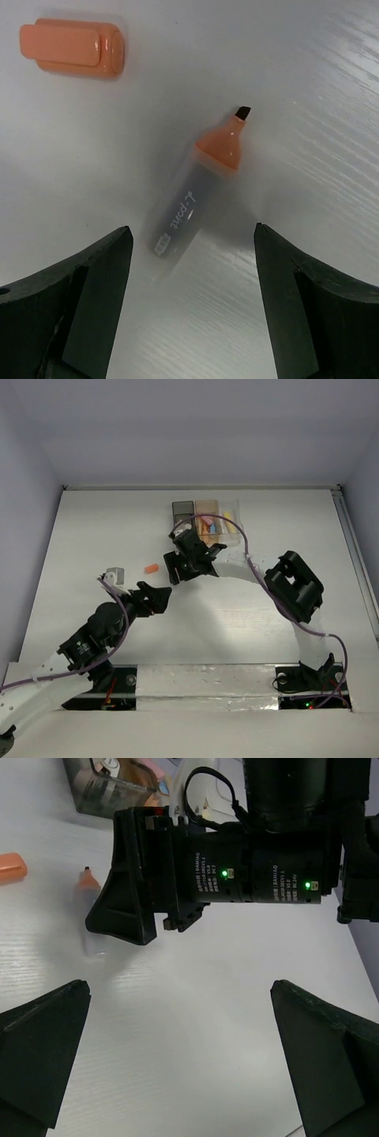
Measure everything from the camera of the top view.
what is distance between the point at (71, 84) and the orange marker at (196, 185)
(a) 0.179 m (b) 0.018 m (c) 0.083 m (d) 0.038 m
(c) 0.083 m
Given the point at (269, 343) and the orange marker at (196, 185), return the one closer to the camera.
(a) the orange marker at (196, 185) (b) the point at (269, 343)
(a) the orange marker at (196, 185)
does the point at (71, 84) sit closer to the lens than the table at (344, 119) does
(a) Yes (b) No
(b) No
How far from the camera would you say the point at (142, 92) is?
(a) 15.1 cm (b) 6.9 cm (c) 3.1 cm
(a) 15.1 cm
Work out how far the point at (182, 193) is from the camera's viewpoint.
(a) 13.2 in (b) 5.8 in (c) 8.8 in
(b) 5.8 in
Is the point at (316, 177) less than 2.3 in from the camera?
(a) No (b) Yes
(a) No
